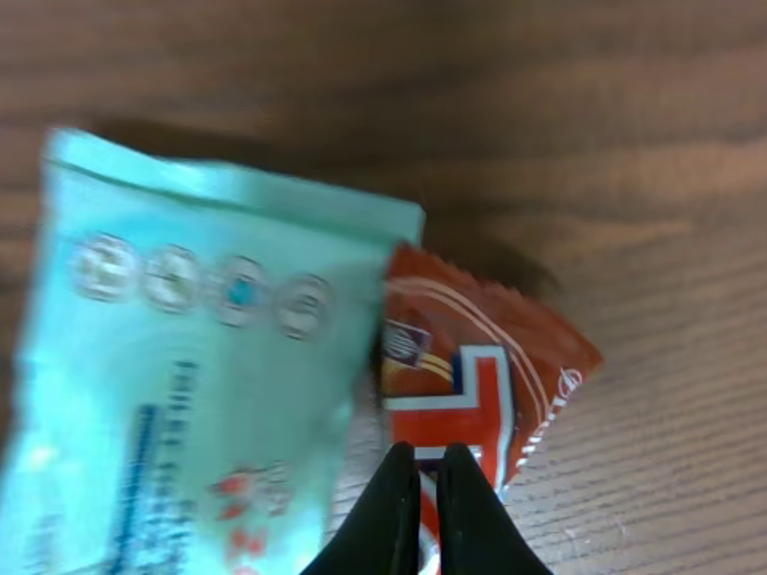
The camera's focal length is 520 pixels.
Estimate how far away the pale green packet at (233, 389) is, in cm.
11.5
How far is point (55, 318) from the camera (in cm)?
11.1
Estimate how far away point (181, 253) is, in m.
0.109
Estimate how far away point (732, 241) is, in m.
0.142
